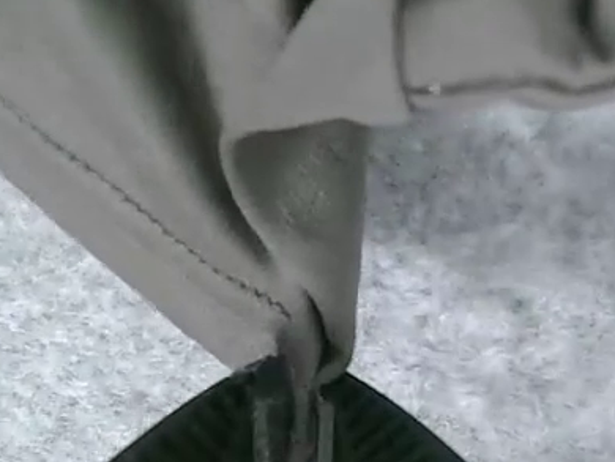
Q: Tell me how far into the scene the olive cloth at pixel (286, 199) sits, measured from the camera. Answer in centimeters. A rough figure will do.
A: 14 centimeters
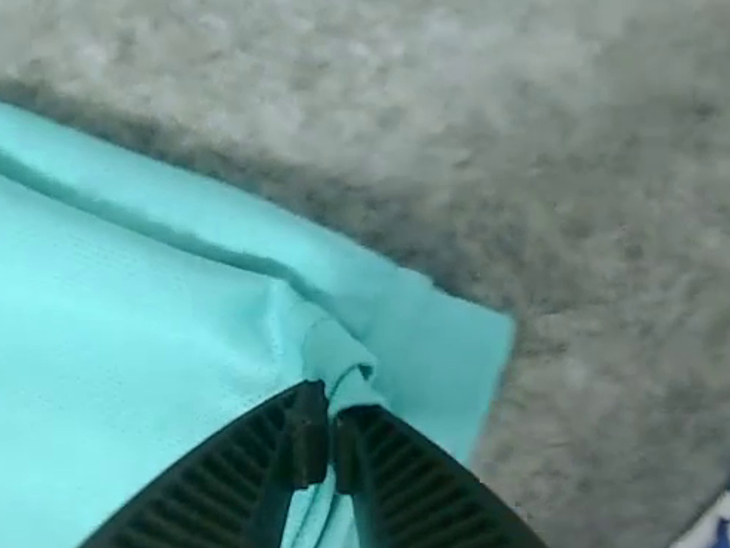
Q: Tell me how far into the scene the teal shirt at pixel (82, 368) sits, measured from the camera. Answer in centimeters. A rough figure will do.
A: 14 centimeters
